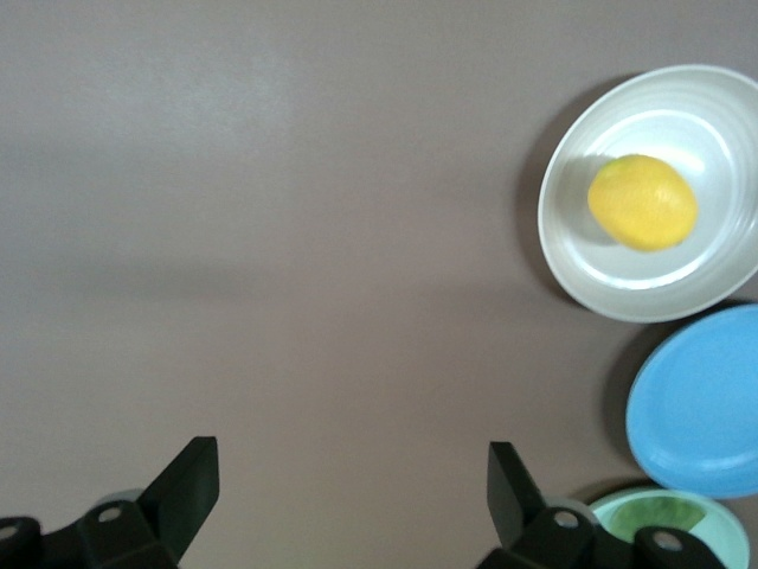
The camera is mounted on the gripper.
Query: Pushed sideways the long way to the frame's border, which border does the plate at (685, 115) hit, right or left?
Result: Left
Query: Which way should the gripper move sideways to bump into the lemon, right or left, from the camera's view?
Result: Right
